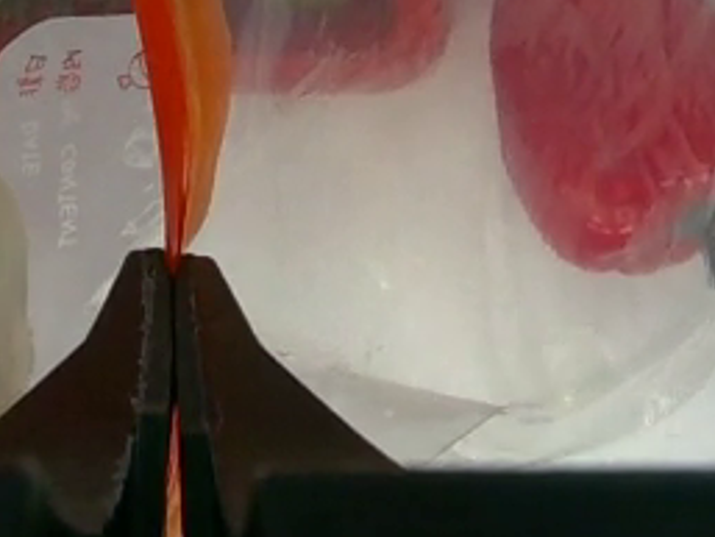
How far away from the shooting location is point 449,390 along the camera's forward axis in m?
0.41

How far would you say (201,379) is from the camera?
99mm

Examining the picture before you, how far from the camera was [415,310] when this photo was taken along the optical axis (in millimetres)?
402

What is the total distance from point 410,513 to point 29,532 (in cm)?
1.3

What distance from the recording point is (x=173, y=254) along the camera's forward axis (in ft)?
0.46

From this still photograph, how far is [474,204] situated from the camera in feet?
1.27

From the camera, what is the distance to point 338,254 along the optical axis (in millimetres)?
396

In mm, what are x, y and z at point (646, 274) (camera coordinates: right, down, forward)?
(95, 1, 385)

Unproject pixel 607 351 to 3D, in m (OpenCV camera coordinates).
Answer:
(0.086, 0.028, 0.404)

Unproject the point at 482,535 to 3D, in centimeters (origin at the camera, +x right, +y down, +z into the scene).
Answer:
(0.4, 0.8, 3.5)

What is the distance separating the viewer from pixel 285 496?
3.7 centimetres

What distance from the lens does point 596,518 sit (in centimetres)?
3.6

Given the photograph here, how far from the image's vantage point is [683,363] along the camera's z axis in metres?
0.40
